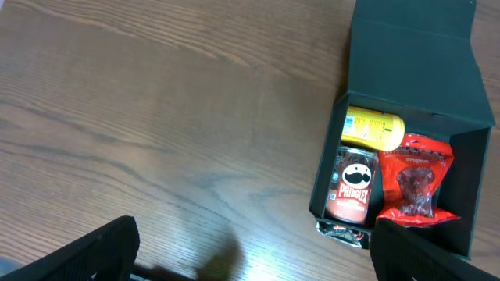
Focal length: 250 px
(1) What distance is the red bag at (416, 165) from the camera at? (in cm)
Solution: The red bag is at a depth of 37.3 cm.
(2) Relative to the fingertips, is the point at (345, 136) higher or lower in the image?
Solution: In the image, the point at (345, 136) appears higher than the fingertips.
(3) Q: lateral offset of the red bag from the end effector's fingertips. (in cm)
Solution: To line the gripper up with the red bag, it needs to move 24.4 cm right.
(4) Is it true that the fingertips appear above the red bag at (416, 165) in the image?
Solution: No.
